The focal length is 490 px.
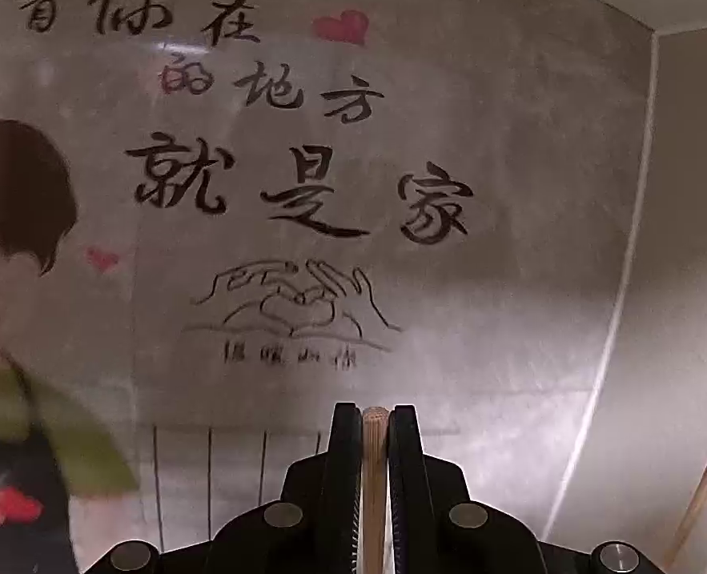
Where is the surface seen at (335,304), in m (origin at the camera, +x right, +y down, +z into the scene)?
(-0.012, 0.012, 0.334)

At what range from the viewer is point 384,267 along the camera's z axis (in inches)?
13.29

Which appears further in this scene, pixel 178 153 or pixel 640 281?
pixel 640 281

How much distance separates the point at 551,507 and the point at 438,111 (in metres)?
0.41

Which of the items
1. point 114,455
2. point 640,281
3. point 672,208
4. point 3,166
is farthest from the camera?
point 640,281

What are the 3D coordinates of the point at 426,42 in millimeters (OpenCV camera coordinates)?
(49, -167, 306)

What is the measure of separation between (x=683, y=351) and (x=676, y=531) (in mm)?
149

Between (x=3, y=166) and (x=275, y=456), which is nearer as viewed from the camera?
(x=3, y=166)

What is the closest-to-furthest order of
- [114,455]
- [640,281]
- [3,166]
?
[3,166] < [114,455] < [640,281]

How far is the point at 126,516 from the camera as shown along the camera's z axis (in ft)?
1.08

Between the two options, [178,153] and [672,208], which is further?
[672,208]

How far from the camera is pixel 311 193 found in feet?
1.02

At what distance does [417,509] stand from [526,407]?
35.6cm

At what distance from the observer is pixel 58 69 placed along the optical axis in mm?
247

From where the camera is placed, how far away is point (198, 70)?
27.3 centimetres

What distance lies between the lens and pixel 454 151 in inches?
13.02

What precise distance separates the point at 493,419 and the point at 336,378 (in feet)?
0.49

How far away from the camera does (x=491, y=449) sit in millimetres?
406

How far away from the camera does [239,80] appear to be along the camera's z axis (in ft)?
0.92

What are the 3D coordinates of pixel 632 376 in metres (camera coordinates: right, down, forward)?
(0.247, 0.080, 0.385)

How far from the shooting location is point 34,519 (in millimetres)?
309

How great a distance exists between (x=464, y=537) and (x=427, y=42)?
1.033 ft

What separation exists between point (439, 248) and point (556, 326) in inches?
5.32
